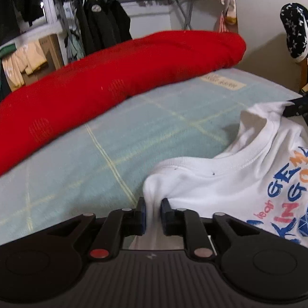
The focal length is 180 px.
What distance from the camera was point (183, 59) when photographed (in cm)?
46.1

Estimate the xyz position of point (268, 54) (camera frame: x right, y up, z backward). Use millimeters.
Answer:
(981, 861, -1110)

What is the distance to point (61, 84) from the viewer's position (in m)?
0.36

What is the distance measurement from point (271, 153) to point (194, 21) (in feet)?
7.25

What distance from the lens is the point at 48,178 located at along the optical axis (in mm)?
265

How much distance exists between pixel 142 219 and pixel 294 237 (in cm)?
15.1

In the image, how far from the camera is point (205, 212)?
0.516 feet

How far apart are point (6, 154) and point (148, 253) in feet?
1.29

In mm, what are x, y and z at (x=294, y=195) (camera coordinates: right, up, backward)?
(148, -41, -139)

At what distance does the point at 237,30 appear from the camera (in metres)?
1.24

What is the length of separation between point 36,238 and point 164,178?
11.0 centimetres

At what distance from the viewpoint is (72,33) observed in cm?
118.9

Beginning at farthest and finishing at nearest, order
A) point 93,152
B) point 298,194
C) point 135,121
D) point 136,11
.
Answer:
1. point 136,11
2. point 135,121
3. point 93,152
4. point 298,194

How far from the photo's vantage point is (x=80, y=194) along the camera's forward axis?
0.751 feet

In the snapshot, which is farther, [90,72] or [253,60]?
[253,60]

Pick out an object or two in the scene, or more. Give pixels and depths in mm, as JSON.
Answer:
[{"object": "pale green bed", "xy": [81, 178], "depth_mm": 252}, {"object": "long red quilt", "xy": [105, 90], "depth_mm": 371}]

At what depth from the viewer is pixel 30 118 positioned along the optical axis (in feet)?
1.02

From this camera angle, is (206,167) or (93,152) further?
(93,152)
